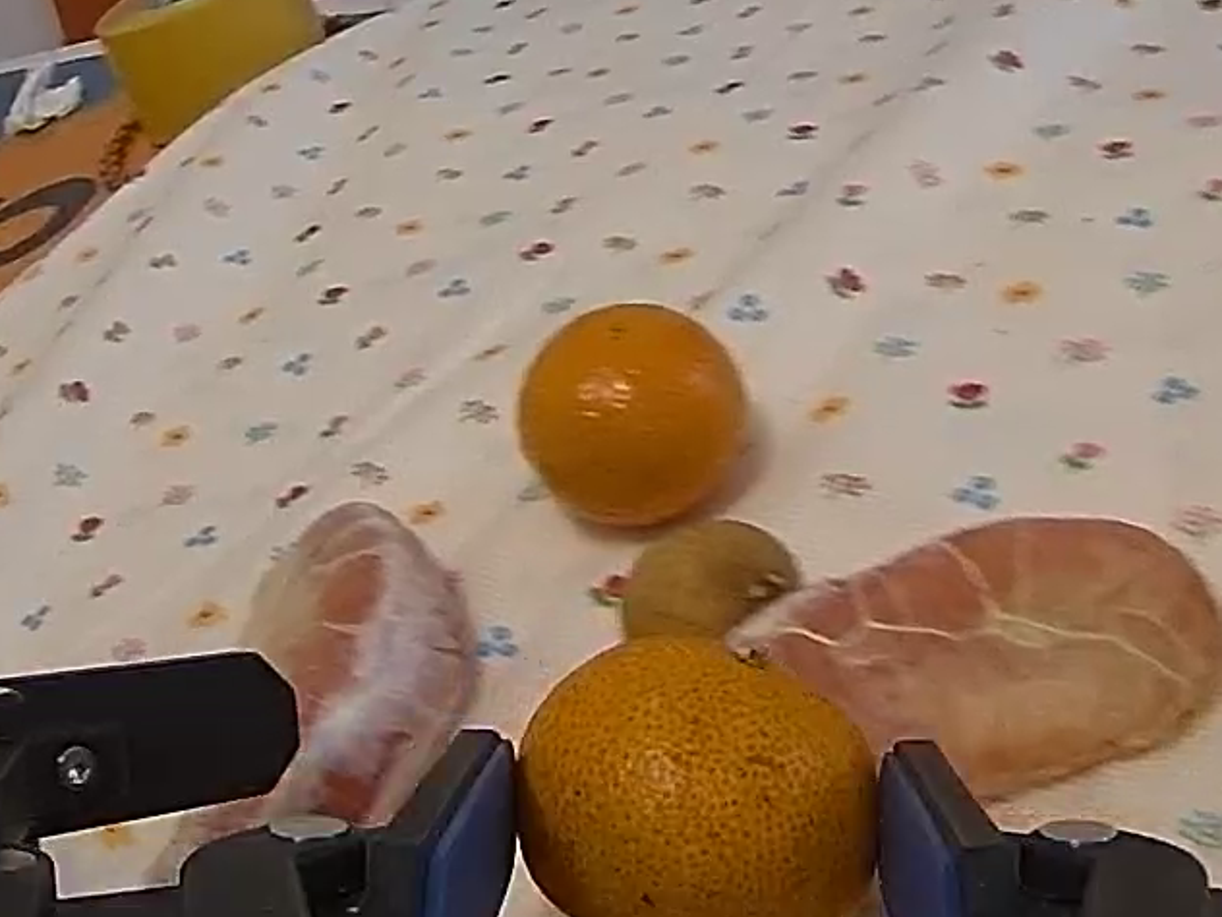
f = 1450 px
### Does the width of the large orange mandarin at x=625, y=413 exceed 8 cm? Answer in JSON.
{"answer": false}

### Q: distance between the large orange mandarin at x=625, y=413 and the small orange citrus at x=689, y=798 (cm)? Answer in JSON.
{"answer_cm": 11.6}

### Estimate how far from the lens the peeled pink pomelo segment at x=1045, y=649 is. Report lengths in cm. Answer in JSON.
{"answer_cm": 18.6}

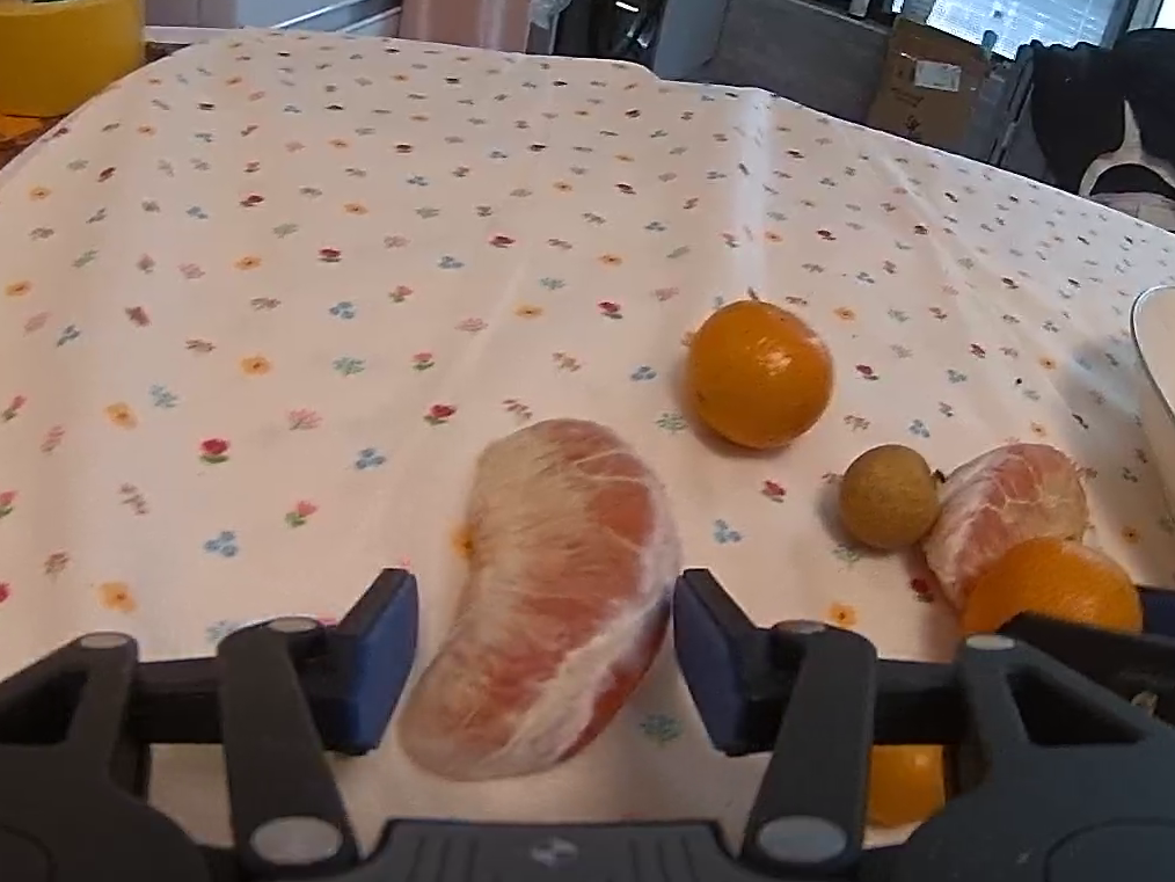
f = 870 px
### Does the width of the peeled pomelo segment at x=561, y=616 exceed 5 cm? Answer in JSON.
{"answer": false}

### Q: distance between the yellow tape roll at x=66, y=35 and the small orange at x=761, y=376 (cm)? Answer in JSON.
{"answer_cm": 31.5}

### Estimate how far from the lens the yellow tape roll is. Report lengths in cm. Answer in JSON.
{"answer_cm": 30.7}

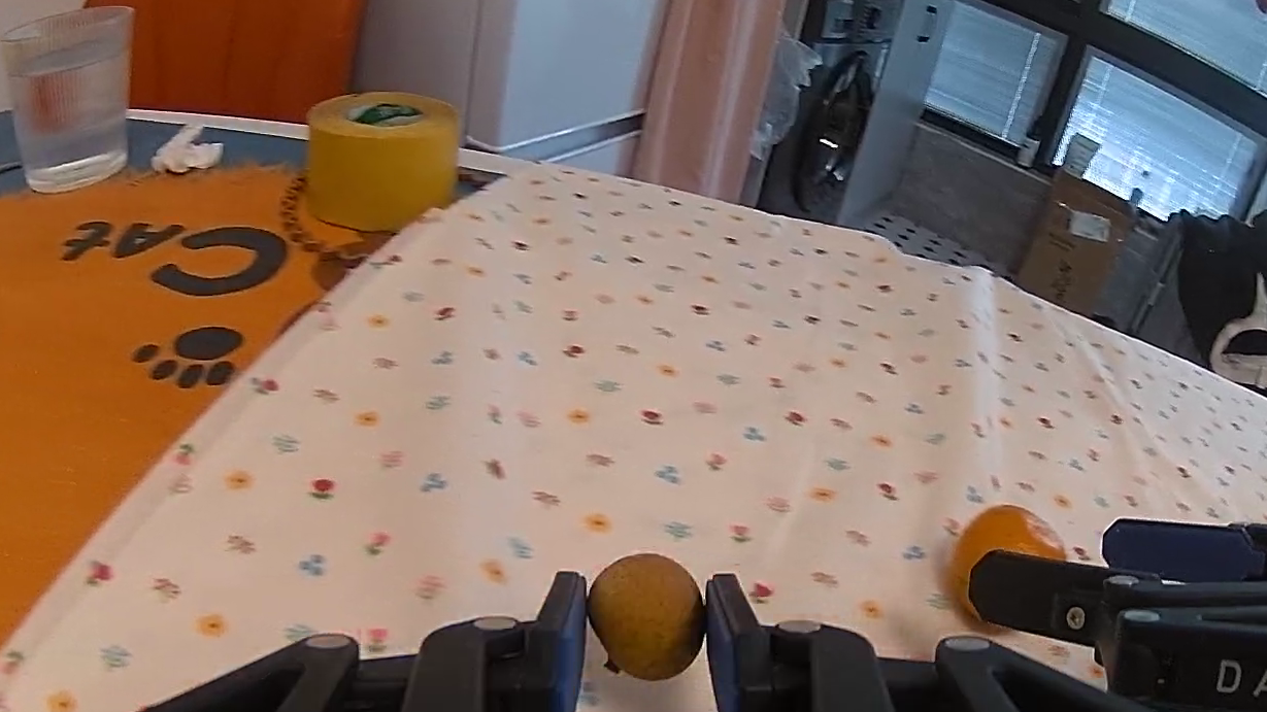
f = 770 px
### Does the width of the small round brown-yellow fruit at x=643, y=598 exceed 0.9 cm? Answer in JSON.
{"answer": true}

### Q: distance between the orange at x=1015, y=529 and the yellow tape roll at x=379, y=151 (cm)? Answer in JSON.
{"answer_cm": 30.8}

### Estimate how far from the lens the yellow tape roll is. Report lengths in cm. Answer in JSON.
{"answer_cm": 33.0}

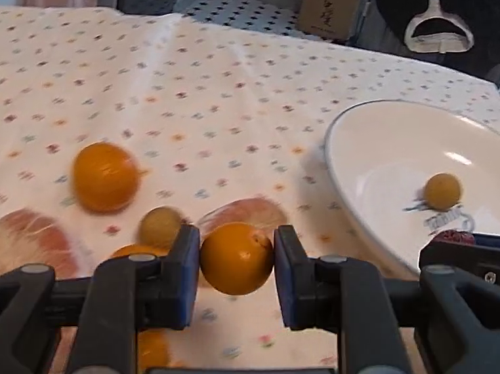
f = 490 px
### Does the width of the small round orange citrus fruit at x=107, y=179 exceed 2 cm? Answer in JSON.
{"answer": true}

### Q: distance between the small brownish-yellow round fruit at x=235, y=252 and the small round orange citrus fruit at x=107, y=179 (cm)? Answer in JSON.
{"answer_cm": 14.1}

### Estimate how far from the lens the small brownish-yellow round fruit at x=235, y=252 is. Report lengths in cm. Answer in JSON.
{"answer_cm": 13.2}

